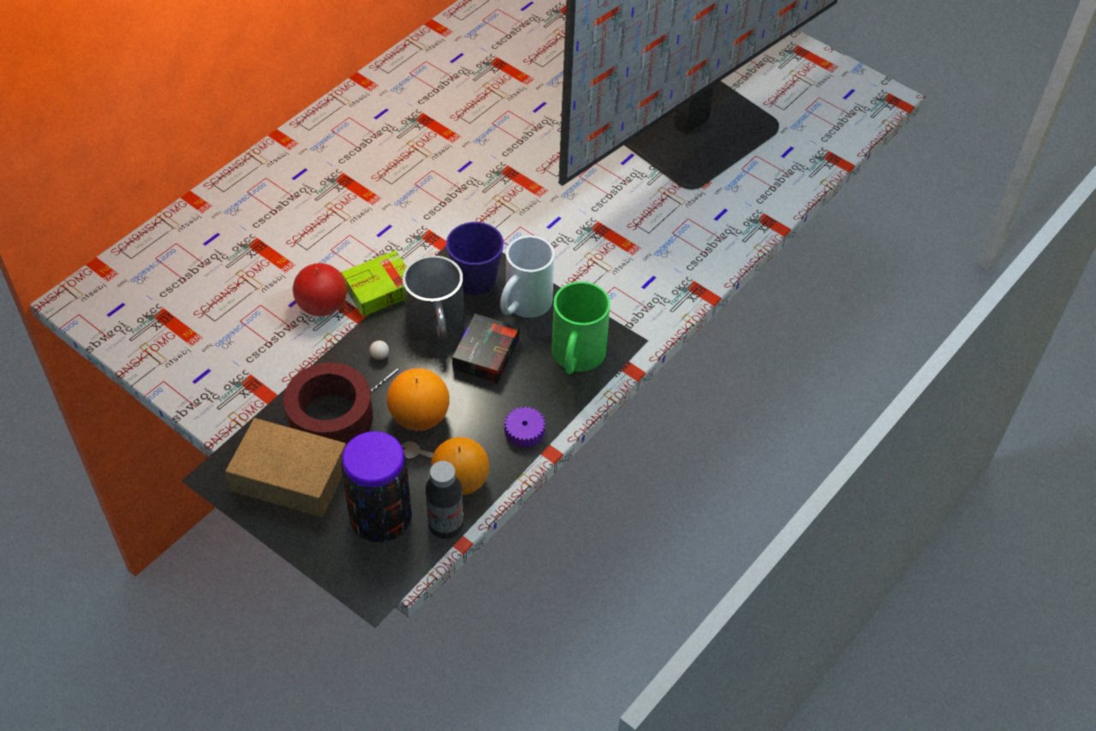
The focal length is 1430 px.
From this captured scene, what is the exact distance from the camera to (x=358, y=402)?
1.876m

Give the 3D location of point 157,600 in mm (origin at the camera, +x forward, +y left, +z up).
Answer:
(2606, 711, -428)

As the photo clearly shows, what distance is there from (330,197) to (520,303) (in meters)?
0.370

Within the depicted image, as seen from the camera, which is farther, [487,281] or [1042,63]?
[1042,63]

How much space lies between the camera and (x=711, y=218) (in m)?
2.161

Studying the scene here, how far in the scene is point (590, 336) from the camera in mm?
1919

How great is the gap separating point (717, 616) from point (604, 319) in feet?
1.634

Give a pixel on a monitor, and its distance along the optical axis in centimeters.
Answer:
(664, 75), 207.6 centimeters

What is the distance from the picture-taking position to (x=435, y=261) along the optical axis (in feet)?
6.567

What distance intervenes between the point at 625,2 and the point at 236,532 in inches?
52.18

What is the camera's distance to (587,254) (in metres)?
2.110

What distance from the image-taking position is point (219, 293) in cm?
204.8

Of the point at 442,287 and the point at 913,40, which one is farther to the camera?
the point at 913,40

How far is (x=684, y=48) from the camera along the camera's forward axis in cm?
207.0

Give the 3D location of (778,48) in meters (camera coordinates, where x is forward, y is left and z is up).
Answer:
(2.403, -0.387, 0.532)

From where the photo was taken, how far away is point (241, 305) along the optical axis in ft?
6.678

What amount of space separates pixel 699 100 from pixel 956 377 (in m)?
0.614

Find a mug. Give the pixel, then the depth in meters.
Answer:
[433, 285], 2.042 meters

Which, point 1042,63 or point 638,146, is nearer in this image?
point 638,146
